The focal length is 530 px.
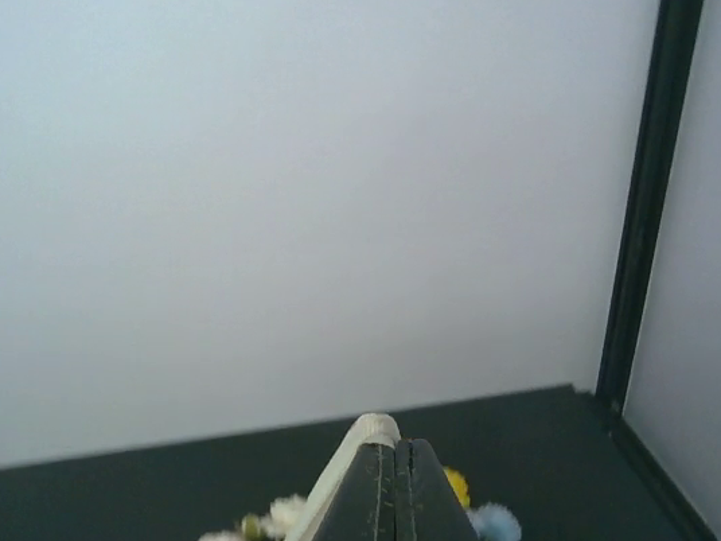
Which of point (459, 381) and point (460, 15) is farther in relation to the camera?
point (459, 381)

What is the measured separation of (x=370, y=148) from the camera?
0.57 metres

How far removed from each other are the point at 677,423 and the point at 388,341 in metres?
0.37

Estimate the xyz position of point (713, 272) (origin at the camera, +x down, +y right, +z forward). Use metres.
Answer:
(0.002, 0.363, 0.525)

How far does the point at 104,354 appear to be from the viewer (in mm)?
643

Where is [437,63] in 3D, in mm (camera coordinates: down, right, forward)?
(-208, 78, 533)

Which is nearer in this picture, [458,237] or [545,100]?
[545,100]

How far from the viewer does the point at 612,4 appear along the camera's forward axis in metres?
0.52

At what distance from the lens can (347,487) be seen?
73mm

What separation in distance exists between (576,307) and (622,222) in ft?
0.41

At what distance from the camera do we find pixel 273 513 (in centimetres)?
51.4

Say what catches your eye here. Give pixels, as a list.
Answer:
- cream ribbon (326, 490)

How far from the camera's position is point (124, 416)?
0.69m

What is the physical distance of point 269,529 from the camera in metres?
0.52

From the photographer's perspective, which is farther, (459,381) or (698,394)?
(459,381)

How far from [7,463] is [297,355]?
16.40 inches

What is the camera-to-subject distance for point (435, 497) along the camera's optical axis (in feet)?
0.23

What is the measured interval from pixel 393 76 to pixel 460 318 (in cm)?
30.9
